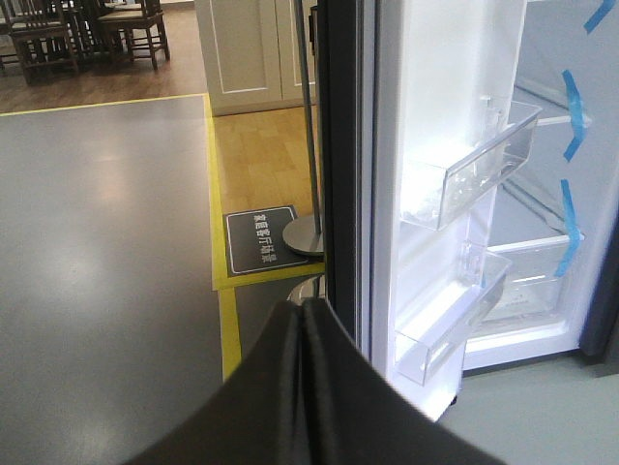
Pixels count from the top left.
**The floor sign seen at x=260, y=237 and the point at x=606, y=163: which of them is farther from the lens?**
floor sign seen at x=260, y=237

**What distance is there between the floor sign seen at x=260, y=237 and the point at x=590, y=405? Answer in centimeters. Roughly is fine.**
131

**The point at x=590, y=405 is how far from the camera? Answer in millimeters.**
1128

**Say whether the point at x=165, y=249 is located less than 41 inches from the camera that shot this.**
No.

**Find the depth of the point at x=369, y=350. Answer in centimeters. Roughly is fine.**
79

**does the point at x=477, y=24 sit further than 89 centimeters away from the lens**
No.

